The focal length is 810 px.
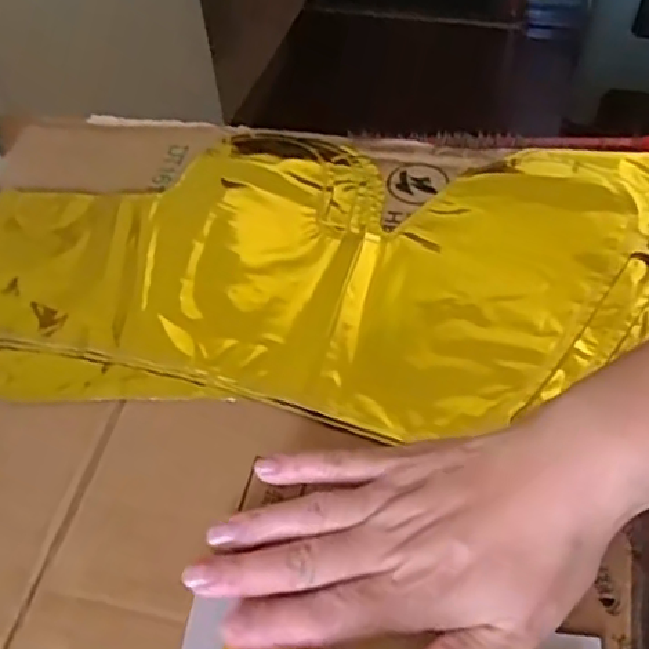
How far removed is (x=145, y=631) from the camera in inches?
13.02

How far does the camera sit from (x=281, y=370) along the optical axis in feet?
1.337

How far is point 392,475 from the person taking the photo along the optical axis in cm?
33.4

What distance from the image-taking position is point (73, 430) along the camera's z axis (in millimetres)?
396

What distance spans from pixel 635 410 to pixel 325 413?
0.146m

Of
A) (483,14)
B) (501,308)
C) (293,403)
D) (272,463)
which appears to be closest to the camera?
(272,463)

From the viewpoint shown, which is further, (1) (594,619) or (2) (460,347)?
(2) (460,347)

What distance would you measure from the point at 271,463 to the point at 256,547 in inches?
1.50

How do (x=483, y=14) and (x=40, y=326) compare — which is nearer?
(x=40, y=326)

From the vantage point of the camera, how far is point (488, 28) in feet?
7.037

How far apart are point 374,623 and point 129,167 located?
349 mm

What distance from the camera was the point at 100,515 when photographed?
36.4 centimetres

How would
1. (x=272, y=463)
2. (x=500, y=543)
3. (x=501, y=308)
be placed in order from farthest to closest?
(x=501, y=308)
(x=272, y=463)
(x=500, y=543)

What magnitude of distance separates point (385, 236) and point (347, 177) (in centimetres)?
6.5

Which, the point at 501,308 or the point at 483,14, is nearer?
the point at 501,308

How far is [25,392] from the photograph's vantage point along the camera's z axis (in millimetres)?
414

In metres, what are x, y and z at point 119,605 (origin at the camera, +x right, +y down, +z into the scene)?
(-0.086, 0.118, 0.338)

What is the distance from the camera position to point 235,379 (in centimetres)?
40.6

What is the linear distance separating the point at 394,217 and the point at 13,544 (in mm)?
270

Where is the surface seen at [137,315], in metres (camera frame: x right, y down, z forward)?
(-0.100, -0.005, 0.433)

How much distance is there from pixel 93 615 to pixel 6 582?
0.043m

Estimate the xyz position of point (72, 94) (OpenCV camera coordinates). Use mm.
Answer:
(-515, -469, 1665)

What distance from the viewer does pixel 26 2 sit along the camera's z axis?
1.522 metres
